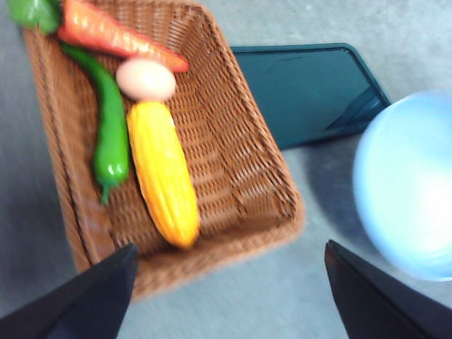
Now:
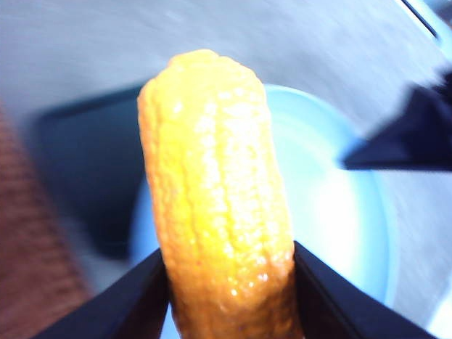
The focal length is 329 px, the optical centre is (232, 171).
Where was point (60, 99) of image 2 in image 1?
[236, 46]
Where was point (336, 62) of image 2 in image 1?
[431, 66]
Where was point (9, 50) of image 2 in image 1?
[206, 8]
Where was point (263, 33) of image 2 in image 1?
[374, 33]
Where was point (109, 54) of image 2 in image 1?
[265, 24]
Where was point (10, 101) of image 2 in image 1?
hidden
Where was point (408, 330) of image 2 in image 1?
on the gripper
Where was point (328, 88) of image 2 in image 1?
[423, 83]
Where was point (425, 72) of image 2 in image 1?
out of view
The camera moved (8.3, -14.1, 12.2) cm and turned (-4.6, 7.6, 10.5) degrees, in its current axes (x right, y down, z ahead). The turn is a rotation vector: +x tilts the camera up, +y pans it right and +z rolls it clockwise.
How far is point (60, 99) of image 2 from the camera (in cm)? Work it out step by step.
Match in image 1: (236, 46)
Lens distortion: small
With the camera's turn undone = (236, 46) rotated by (4.6, -7.6, -10.5) degrees = (165, 19)
Disparity in x = 165 - 60 = 105 px
Pixels from centre = 165 - 232 = -67 px
Depth = (focal length · move right - pixels from centre · move ahead) / disparity = (329 · 8.3 - (-67) · 12.2) / 105 = (2730.7 - (-817.4)) / 105 = 3548.1 / 105 = 33.8 cm
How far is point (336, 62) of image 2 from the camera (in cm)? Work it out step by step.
Match in image 1: (431, 66)
Lens distortion: small
With the camera's turn undone = (431, 66) rotated by (4.6, -7.6, -10.5) degrees = (358, 14)
Disparity in y = 14 - 62 = -48 px
Pixels from centre = 14 - 171 = -157 px
Depth = (focal length · move down - pixels from centre · move ahead) / disparity = (329 · (-14.1) - (-157) · 12.2) / (-48) = (-4638.9 - (-1915.4)) / (-48) = -2723.5 / (-48) = 56.7 cm
